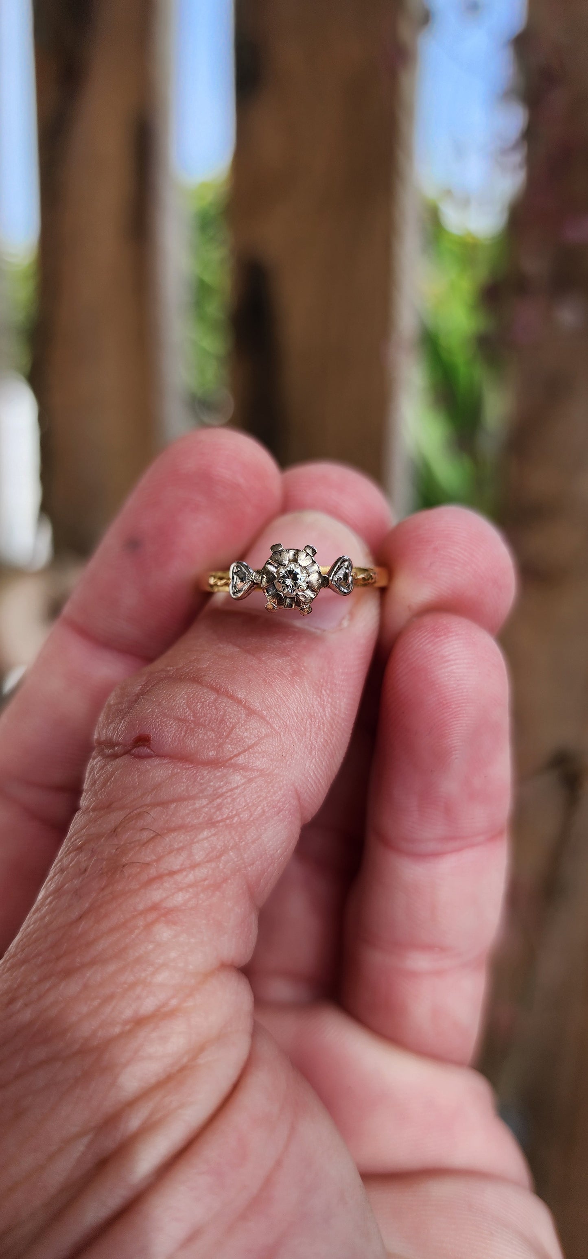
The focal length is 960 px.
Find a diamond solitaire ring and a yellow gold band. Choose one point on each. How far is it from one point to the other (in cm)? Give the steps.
Diamond solitaire ring: at (292, 578), depth: about 9.4 cm
Yellow gold band: at (358, 578), depth: about 9.8 cm
Difference across the image: about 0.7 cm
Depth difference = 9.8 - 9.4 = 0.4 cm
Distance = sqrt(difference across the image^2 + depth difference^2) = sqrt(0.7^2 + 0.4^2) = 0.8 cm
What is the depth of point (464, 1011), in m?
0.11
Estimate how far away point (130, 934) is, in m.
0.08
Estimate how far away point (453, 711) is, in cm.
9.6
